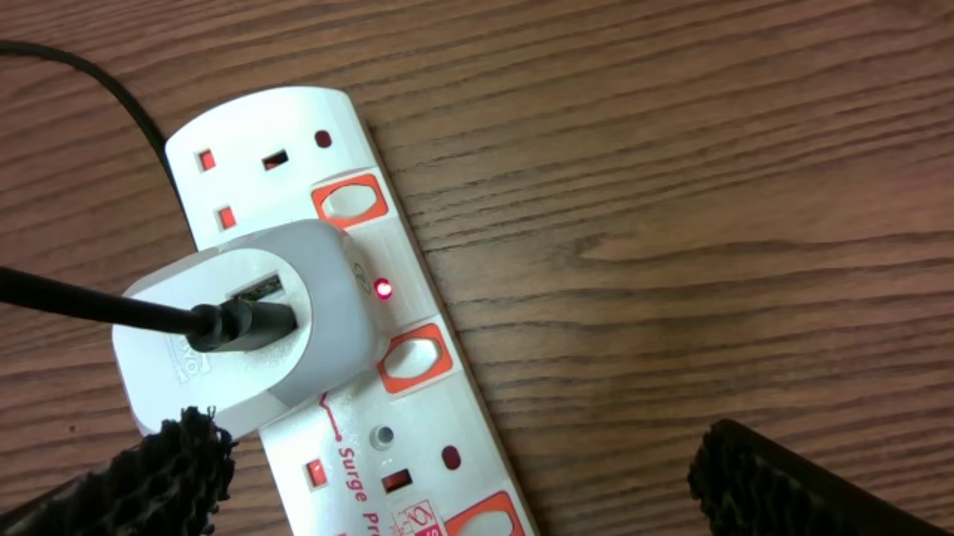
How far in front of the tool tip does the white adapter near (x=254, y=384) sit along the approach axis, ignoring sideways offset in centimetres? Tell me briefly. About 2.0 centimeters, forward only.
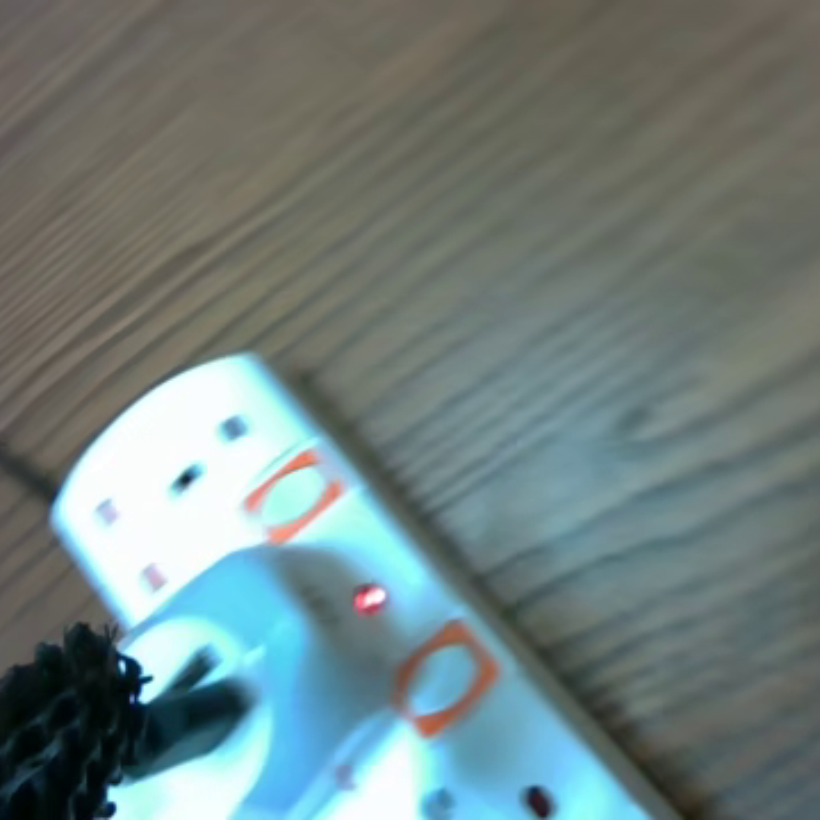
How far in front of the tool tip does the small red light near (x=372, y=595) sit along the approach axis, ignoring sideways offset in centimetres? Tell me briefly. About 6.0 centimeters, forward only.
